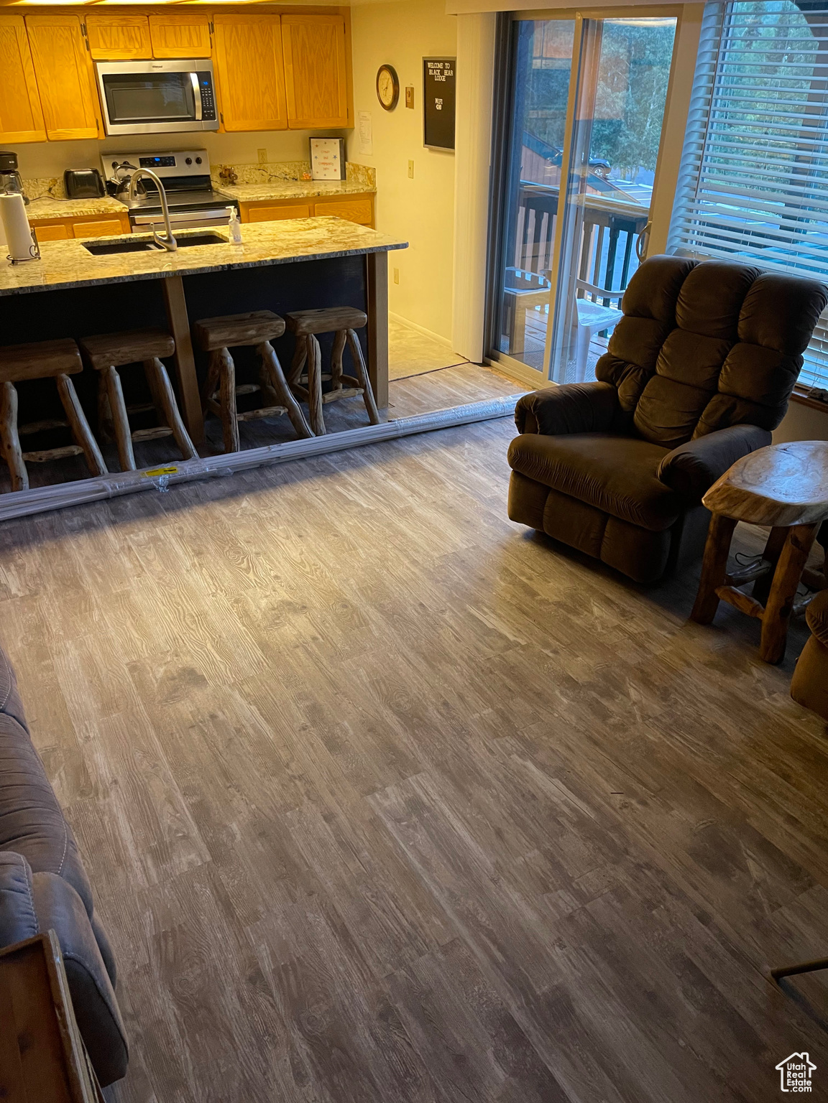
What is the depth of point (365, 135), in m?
6.297
